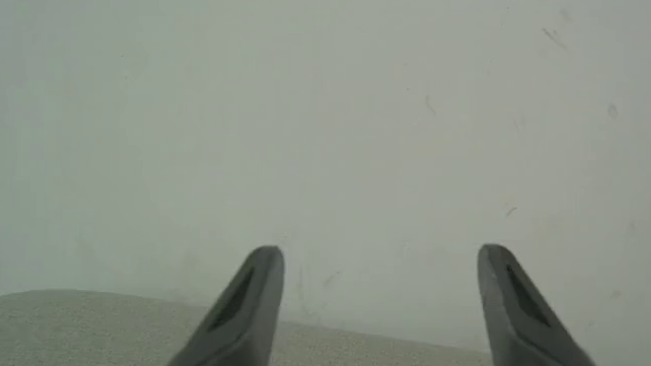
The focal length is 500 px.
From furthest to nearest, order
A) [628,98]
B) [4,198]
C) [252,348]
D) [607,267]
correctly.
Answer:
[4,198]
[607,267]
[628,98]
[252,348]

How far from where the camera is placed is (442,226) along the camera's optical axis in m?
0.58

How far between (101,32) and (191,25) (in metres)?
0.10

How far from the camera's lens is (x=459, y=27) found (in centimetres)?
51.4

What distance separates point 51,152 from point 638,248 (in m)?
0.71

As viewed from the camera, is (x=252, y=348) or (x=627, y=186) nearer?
(x=252, y=348)

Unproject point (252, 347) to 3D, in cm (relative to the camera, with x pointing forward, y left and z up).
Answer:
(8.5, 1.2, -2.7)

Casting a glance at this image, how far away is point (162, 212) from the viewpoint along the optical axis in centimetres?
64.0

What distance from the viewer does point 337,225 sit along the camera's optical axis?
1.977 feet

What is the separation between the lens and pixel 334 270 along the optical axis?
62.0 cm

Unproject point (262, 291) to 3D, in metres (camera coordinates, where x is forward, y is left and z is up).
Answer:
(0.093, 0.011, -0.020)

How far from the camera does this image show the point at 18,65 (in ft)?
2.03

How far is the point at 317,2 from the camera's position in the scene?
536mm

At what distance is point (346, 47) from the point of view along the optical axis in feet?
1.78

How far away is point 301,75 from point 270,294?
1.595 ft

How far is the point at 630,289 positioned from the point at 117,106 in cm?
64.6

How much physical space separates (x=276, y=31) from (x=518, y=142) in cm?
29.2

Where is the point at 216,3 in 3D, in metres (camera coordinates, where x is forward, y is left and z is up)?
(0.557, 0.116, 0.193)

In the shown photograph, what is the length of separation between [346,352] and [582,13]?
1.359ft

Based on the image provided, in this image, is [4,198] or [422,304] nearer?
[422,304]

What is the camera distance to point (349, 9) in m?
0.53

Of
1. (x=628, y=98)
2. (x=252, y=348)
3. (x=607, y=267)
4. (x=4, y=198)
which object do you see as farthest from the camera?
(x=4, y=198)

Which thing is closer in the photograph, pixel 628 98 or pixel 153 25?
pixel 628 98
